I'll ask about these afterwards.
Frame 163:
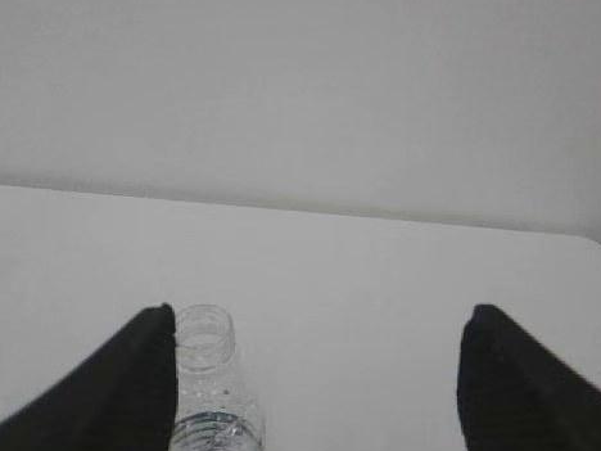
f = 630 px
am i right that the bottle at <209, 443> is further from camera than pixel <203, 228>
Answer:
no
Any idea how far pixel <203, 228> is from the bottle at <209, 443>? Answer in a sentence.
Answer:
That's roughly 33.9 cm.
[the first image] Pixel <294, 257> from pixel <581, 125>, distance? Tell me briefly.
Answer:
Close to 29.0 cm.
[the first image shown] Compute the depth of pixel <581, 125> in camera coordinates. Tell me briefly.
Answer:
Around 56.9 cm.
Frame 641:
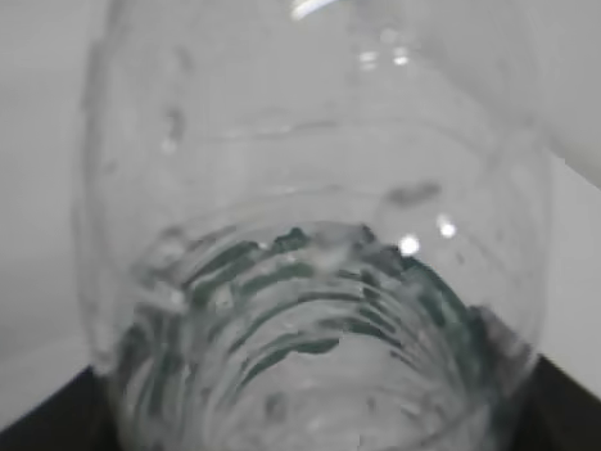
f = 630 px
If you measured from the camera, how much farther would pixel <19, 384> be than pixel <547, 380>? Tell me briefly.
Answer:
Something like 16.8 cm.
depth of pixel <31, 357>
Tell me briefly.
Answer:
Somewhere near 26.6 cm.
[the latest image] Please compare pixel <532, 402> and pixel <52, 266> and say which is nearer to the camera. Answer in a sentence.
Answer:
Pixel <532, 402> is closer to the camera.
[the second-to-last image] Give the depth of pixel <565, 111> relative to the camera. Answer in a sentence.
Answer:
It's about 56.3 cm away.
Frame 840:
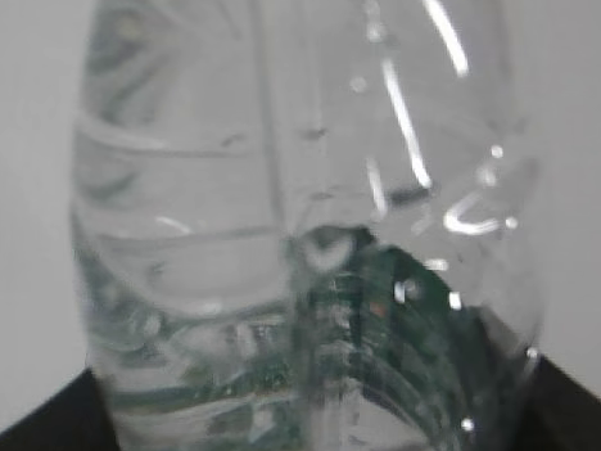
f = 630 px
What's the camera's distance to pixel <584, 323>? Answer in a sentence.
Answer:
I'd estimate 30.6 cm.
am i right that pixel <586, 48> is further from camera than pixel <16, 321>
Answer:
no
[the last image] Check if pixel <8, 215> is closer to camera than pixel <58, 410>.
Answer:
no
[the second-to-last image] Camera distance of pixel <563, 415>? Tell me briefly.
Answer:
8.0 cm, roughly.
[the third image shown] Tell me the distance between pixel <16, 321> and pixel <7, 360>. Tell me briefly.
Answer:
About 2.1 cm, straight-line.
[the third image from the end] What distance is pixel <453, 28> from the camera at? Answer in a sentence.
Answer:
It's roughly 52.9 cm from the lens.
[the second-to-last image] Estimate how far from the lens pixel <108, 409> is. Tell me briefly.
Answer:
Close to 8.4 cm.
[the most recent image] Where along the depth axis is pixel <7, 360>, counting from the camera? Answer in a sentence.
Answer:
Pixel <7, 360> sits about 35.0 cm away.
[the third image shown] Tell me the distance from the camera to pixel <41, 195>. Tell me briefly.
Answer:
Looks like 34.1 cm.
